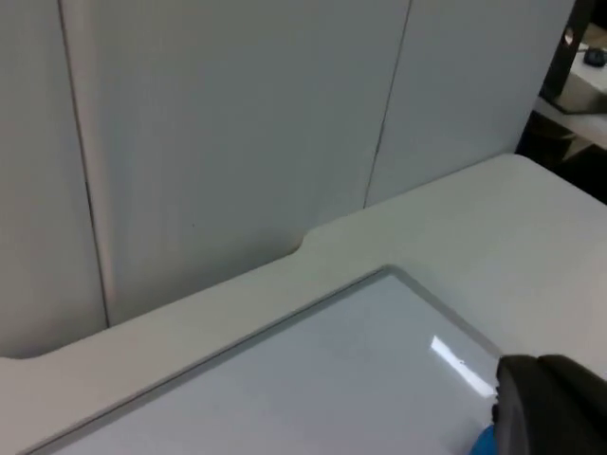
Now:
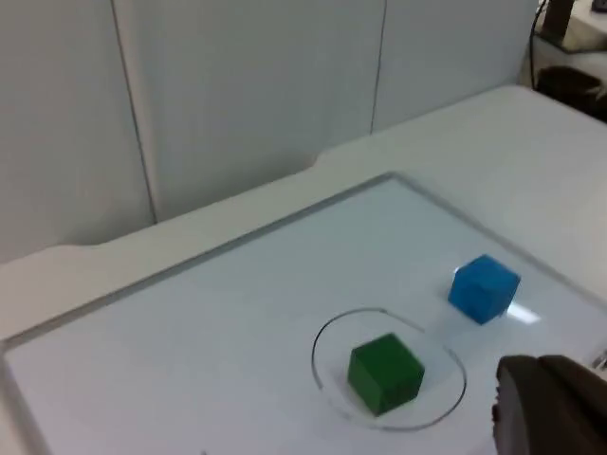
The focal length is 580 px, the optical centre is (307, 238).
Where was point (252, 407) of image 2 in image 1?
out of view
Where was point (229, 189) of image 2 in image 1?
[200, 276]
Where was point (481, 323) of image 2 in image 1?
out of view
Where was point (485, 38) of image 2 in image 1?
[492, 107]
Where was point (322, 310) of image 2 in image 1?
out of view
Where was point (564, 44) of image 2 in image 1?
[561, 101]
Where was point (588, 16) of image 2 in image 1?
[582, 70]
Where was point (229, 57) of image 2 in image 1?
[213, 138]
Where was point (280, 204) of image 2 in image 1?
[261, 303]
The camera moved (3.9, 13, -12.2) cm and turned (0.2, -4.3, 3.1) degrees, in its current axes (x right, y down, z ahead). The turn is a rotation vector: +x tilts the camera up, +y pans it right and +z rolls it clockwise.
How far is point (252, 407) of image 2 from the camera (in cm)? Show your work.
In image 1: out of view, so can't triangulate
Depth by eye ≈ 54.9 cm
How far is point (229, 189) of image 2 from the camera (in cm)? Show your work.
In image 1: (200, 276)
Lens distortion: small
Corrected for the turn = (200, 276) rotated by (-0.2, 4.3, -3.1) degrees = (247, 282)
Shift in y = 282 - 189 = 93 px
Pixels from centre = 282 - 238 = 44 px
Depth = (focal length · move down - pixels from centre · move ahead) / shift = (580 · 13 - 44 · (-12.2)) / 93 = (7540 - (-536.8)) / 93 = 8076.8 / 93 = 86.8 cm
